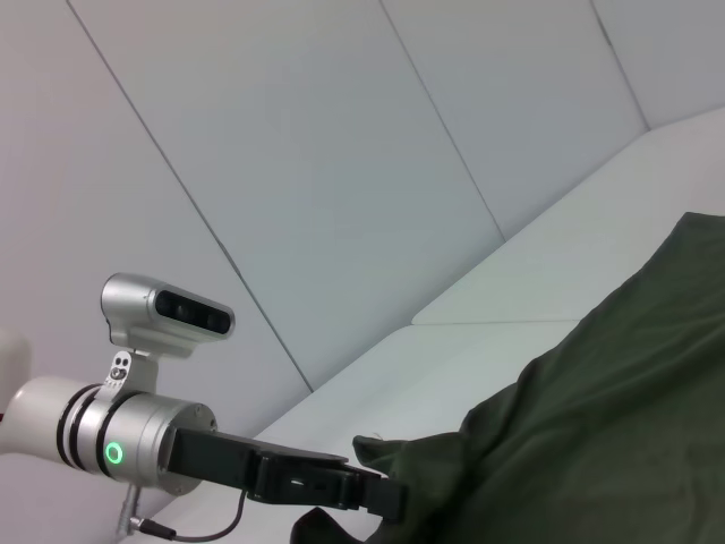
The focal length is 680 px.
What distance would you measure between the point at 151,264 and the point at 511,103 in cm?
60.2

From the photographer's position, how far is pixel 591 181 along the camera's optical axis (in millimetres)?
1119

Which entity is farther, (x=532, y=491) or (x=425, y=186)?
(x=425, y=186)

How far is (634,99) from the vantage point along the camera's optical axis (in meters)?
1.179

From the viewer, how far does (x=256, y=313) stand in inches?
35.15

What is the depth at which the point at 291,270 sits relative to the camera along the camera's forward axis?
0.914 meters

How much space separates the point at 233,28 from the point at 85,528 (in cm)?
64.0

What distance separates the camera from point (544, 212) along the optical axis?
3.610ft

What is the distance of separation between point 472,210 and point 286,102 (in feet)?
1.065

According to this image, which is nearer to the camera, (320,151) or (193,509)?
(193,509)

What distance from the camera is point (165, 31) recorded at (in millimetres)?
859

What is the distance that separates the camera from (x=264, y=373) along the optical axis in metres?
0.894

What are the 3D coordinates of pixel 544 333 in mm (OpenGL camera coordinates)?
(172, -56, -672)

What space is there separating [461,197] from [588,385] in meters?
0.561

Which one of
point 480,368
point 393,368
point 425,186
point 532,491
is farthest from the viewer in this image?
point 425,186

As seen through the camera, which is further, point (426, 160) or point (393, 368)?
point (426, 160)

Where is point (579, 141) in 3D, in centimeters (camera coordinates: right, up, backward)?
(34.7, 22.3, -113.6)

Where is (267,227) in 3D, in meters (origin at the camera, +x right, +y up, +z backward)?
(-0.132, 0.065, -0.902)

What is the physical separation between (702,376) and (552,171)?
0.699 metres

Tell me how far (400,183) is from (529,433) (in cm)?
55.8

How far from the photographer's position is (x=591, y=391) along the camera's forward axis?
502 millimetres

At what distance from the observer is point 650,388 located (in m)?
0.473

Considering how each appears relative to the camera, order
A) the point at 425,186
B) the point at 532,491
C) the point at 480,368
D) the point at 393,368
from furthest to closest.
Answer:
1. the point at 425,186
2. the point at 393,368
3. the point at 480,368
4. the point at 532,491
